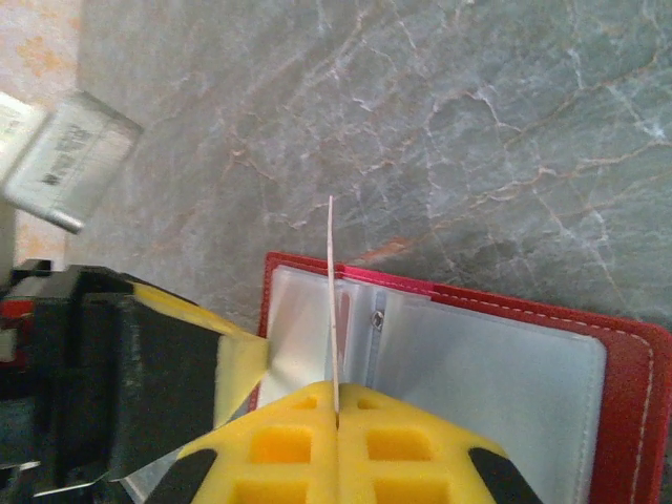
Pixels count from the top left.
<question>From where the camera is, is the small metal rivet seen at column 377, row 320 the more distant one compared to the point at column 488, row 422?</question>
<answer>yes</answer>
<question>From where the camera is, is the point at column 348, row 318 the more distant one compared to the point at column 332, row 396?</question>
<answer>yes</answer>
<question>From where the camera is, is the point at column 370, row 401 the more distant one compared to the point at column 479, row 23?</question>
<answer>no</answer>
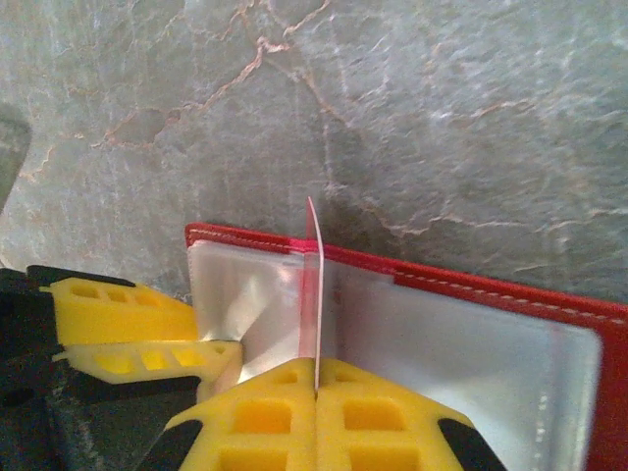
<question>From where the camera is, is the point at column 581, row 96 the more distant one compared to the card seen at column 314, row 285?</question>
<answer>no</answer>
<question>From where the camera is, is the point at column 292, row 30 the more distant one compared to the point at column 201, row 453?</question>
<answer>yes</answer>
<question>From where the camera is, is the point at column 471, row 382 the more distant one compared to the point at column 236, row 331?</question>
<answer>no</answer>
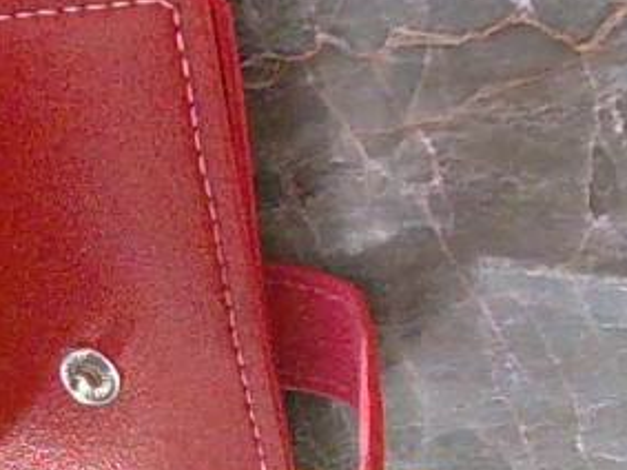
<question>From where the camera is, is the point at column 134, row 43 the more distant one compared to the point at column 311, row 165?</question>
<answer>no</answer>
